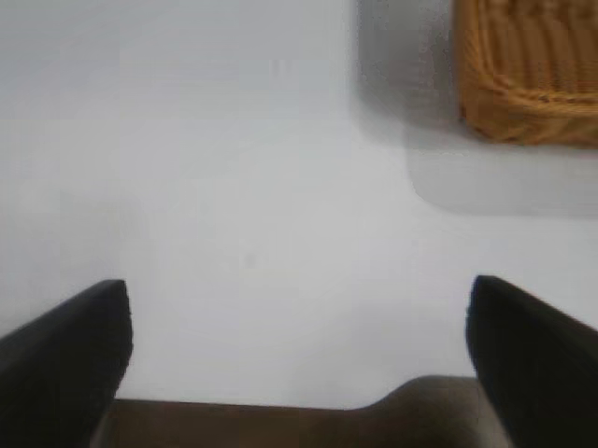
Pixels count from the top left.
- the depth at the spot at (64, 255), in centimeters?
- Estimated at 36 cm.
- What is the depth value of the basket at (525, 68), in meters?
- Its depth is about 0.41 m.
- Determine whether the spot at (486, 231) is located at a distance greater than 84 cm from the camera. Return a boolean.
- false
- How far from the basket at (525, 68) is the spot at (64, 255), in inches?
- roughly 16 in
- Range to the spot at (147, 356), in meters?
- Somewhere near 0.33 m.
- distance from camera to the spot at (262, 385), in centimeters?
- 33 cm or so.
